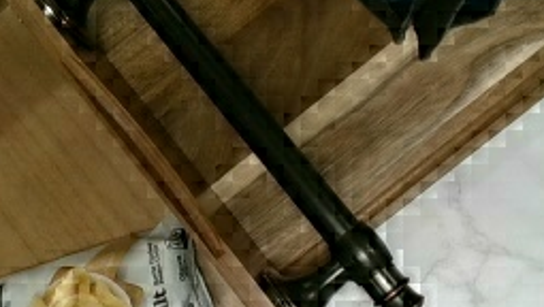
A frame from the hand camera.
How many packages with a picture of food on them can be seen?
There is one package with a picture of food on it.
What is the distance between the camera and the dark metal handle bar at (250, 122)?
about 37.3 centimeters
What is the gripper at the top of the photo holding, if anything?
Nothing that can be seen
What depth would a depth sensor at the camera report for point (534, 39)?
about 42.5 centimeters
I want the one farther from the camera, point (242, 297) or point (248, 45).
point (248, 45)
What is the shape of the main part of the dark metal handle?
A long, straight rod
